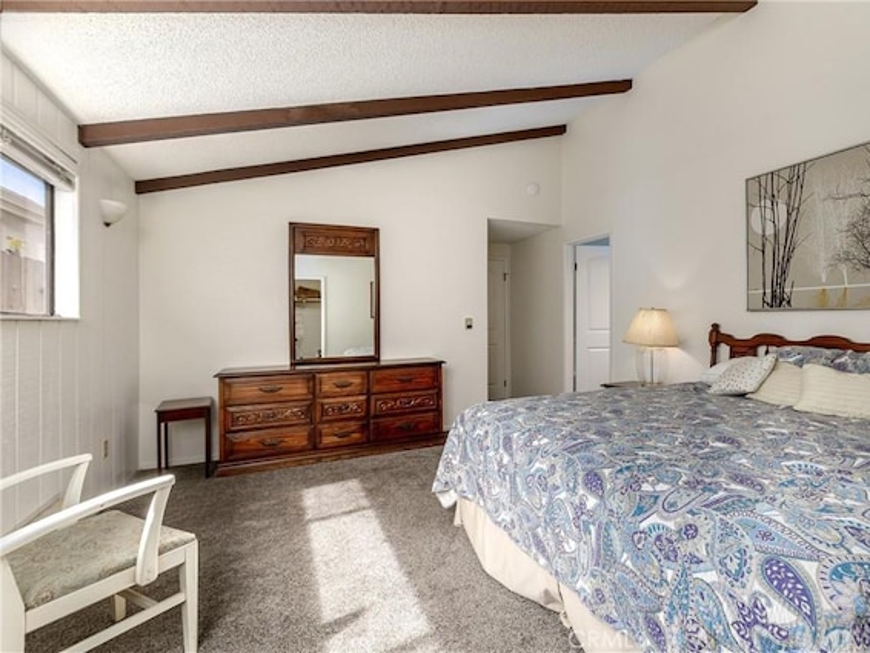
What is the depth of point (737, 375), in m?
2.617
